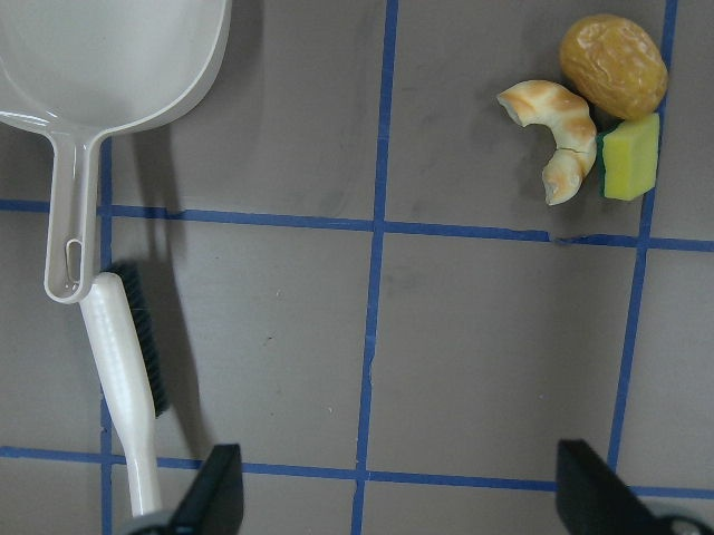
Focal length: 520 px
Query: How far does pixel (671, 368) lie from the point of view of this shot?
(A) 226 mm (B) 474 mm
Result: (B) 474 mm
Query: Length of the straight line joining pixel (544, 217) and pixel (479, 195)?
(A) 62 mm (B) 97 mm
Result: (A) 62 mm
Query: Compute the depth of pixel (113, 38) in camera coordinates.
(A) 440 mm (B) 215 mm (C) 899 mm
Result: (A) 440 mm
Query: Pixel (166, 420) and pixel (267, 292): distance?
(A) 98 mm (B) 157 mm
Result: (B) 157 mm
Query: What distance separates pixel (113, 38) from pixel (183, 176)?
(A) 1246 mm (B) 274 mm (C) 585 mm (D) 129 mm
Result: (D) 129 mm
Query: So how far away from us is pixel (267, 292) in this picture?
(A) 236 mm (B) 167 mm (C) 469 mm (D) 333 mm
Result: (C) 469 mm
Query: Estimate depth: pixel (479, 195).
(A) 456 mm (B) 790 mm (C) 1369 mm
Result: (A) 456 mm
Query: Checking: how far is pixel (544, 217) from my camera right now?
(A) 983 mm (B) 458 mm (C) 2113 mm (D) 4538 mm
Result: (B) 458 mm
